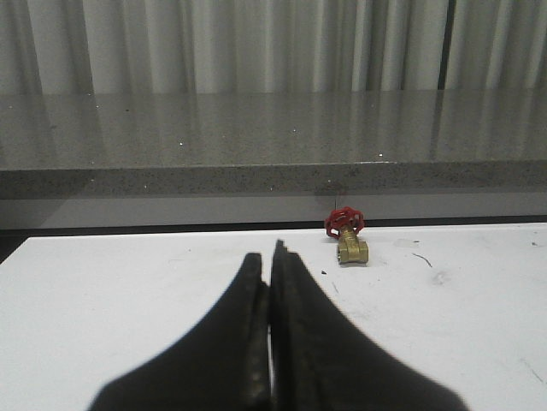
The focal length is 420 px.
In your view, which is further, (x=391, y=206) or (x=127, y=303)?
(x=391, y=206)

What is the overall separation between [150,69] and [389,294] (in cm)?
86.6

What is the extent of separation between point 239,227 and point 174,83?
622mm

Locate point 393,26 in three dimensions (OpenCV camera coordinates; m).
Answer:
(0.284, -0.381, 1.005)

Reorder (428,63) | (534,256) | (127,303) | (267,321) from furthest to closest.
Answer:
(428,63)
(534,256)
(127,303)
(267,321)

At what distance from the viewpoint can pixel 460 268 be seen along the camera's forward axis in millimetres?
490

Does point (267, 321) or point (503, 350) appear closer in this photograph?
point (267, 321)

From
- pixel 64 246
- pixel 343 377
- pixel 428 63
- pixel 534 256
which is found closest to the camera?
pixel 343 377

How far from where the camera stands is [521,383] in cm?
33.2

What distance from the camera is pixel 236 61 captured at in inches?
42.54

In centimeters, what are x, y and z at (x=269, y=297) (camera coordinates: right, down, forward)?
(-0.1, 3.0, 11.2)

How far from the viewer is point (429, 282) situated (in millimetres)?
465

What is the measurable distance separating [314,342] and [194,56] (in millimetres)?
1071

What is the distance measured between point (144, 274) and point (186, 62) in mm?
733

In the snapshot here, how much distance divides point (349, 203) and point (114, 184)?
32.2 cm

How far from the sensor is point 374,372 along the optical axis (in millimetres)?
64

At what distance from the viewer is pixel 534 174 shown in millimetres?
562

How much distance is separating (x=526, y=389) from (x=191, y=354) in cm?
35.6

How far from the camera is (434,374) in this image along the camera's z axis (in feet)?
1.128

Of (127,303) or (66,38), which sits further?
(66,38)

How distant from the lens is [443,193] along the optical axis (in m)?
0.578

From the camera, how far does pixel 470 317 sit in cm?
40.8

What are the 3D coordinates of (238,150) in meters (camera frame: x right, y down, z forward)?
(-0.054, -0.054, 0.622)
